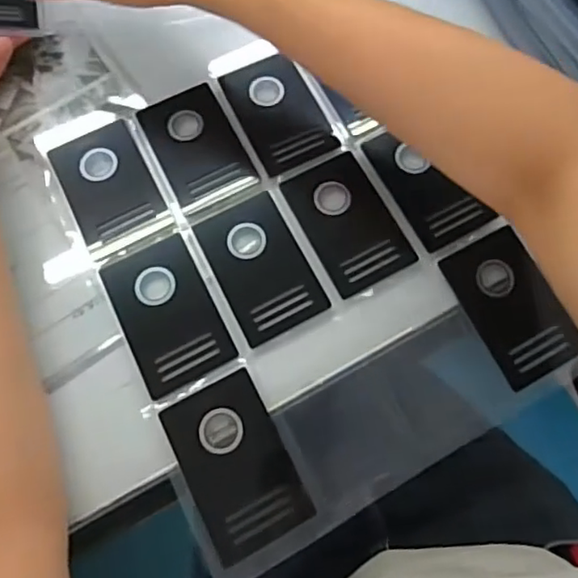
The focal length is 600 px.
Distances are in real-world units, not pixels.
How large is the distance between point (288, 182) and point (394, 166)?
0.07 metres

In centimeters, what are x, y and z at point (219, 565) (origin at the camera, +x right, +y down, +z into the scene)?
(-3.7, 14.8, 35.1)

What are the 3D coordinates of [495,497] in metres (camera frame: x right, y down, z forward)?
(0.177, 0.174, 0.534)

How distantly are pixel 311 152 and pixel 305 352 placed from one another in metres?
0.14

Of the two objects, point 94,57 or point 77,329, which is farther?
point 94,57

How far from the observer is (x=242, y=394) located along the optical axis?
368 mm

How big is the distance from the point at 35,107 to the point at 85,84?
40 mm

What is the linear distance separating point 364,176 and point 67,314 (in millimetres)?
213

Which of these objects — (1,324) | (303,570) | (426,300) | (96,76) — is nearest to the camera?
(1,324)

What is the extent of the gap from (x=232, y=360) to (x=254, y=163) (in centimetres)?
13.4

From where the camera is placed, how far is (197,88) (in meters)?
0.42

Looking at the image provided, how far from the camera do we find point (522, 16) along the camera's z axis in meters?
0.40

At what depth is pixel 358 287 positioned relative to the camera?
1.250 feet

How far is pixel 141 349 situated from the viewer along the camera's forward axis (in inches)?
14.77

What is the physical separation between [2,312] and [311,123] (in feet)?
0.76

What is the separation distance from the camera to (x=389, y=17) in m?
0.29

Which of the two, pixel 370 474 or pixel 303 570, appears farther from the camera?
pixel 303 570

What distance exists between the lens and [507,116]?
0.28 meters

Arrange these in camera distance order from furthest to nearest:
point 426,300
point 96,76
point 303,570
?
point 303,570
point 96,76
point 426,300

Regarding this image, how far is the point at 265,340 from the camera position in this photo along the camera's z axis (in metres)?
0.38

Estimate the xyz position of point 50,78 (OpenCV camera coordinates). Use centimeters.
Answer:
(-18.0, -15.9, 43.9)

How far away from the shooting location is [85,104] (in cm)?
43.0

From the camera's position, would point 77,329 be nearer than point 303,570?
Yes
